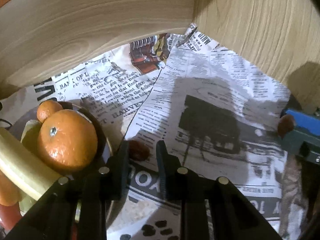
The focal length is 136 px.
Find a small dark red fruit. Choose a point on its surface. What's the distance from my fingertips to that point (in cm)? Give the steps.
Where the fingertips would meet: at (142, 145), depth ≈ 13.1 cm
Small dark red fruit: at (140, 150), depth ≈ 13.8 cm
Forward = object depth - fingertip depth = 13.8 - 13.1 = 0.7 cm
Right of the fingertips ≈ -0.2 cm
Down from the fingertips ≈ 0.8 cm
Straight-line distance = √(forward² + right² + down²) = √(0.7² + (-0.2)² + 0.8²) = 1.1 cm
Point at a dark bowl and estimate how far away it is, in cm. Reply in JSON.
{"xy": [104, 138], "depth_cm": 12.9}
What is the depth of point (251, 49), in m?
0.17
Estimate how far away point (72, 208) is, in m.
0.05
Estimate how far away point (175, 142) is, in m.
0.14
